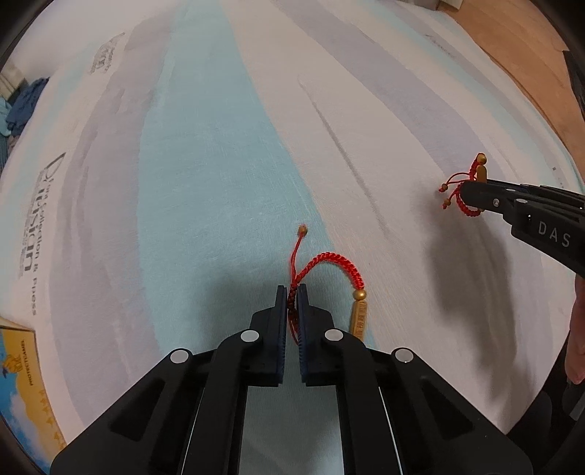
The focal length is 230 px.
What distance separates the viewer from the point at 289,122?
0.663ft

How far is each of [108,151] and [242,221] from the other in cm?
21.5

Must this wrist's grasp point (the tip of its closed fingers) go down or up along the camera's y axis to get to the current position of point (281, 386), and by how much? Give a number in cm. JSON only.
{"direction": "down", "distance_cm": 6.0}

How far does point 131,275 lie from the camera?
0.474 ft

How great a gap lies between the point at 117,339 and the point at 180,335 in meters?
0.062

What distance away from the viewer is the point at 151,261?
0.490 ft

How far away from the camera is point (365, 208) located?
0.552 ft

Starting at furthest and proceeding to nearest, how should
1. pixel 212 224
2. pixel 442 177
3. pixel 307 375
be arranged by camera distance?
pixel 442 177 > pixel 212 224 > pixel 307 375

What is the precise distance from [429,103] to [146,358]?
17.13 inches

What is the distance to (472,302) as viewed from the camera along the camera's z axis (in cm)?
14.3

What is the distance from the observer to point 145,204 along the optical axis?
16.7cm

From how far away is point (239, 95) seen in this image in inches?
8.64

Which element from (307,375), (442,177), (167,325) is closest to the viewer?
(307,375)

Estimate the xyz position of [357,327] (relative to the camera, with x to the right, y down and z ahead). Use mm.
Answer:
(42, 56, 131)

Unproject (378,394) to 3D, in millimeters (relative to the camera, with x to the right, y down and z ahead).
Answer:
(23, 41, 46)

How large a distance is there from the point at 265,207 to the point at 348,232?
6.4 centimetres

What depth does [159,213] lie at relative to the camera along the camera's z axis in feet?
0.536

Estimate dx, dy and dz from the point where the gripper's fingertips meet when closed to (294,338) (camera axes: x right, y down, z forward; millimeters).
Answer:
(2, 27, 1)

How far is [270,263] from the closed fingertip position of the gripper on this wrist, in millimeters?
31

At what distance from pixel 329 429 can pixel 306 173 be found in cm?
19.8

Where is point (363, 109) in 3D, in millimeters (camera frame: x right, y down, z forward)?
(83, -150, 217)

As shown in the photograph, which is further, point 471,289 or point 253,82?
point 253,82

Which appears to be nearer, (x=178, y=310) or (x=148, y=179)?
(x=178, y=310)

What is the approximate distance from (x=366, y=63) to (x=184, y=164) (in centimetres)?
32.8

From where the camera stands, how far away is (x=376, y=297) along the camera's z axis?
0.471 ft

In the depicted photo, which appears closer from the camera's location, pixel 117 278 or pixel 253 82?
pixel 117 278

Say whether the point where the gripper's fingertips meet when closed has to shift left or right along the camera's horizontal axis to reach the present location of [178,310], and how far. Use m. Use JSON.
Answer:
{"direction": "left", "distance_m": 0.079}
